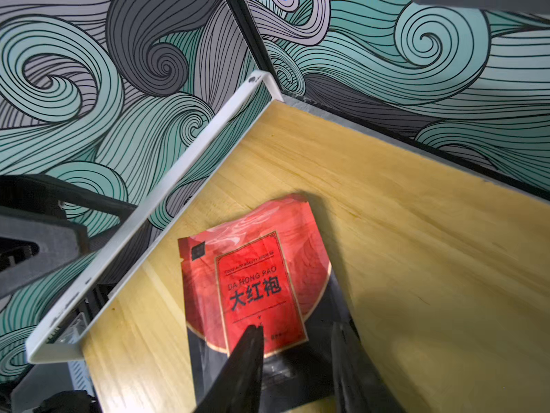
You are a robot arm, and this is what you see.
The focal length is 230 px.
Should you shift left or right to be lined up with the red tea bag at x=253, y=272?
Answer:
left
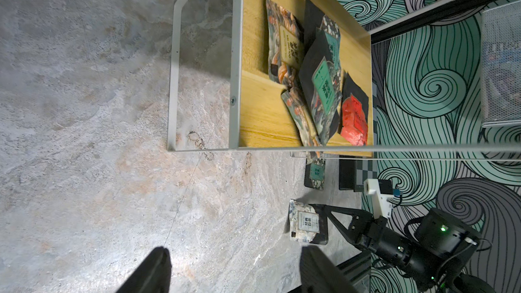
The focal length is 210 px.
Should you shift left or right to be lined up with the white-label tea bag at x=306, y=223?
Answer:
right
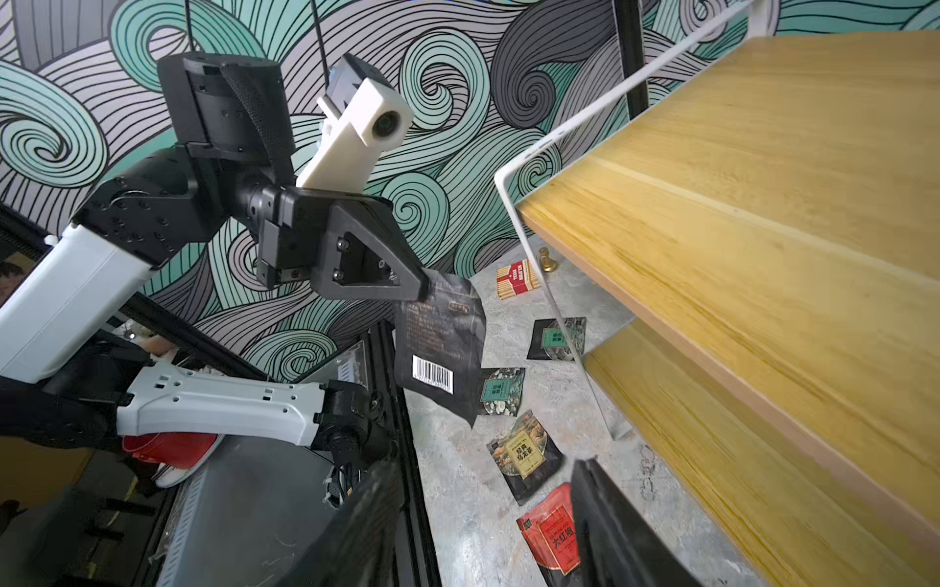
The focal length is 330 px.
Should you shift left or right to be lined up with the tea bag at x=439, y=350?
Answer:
left
